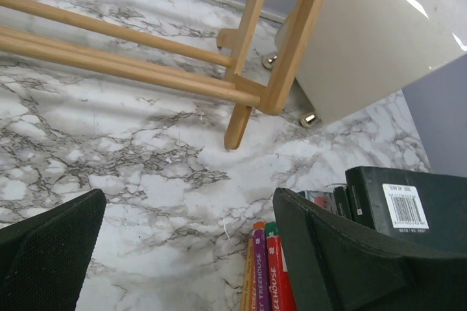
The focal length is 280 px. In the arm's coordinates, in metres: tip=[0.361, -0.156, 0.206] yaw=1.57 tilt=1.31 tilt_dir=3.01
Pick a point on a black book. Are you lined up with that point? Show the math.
Black book: pixel (414, 205)
Where the gripper would land if lowered straight down: (121, 238)
Gap right in the picture ≈ 0.174 m
Gap up in the picture ≈ 0.006 m
Picture right, in the arm's axes = (cos(yaw), sin(yaw)) = (cos(1.57), sin(1.57)) = (0.001, 1.000)
Picture up, in the arm's axes = (-sin(yaw), cos(yaw)) = (-1.000, 0.001)
Move = gap right × picture right + gap up × picture up = 0.174 × (0.001, 1.000) + 0.006 × (-1.000, 0.001) = (-0.006, 0.174) m
Target = tip + move = (0.361, -0.156) + (-0.006, 0.174) = (0.355, 0.018) m
Length of the move = √((-0.006)² + 0.174²) = 0.174 m
Lined up (within 0.02 m)? 0.174 ≥ 0.02, so no
